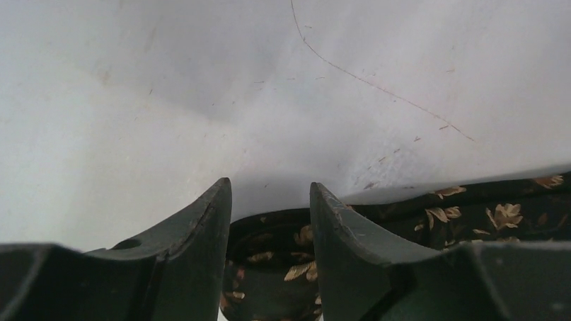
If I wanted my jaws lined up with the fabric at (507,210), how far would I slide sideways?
179 mm right
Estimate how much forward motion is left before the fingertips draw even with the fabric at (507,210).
27 mm
